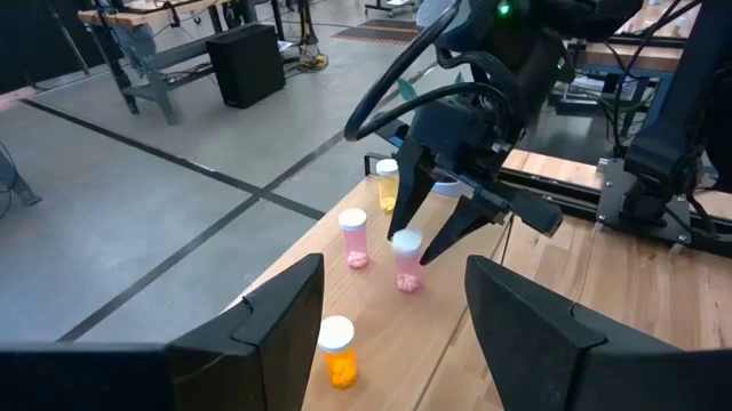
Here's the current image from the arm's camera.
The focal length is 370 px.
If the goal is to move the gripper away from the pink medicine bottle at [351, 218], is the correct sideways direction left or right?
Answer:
right
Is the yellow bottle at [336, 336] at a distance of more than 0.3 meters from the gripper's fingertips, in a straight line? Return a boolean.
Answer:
False
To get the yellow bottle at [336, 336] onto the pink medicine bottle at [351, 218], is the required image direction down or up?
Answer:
up
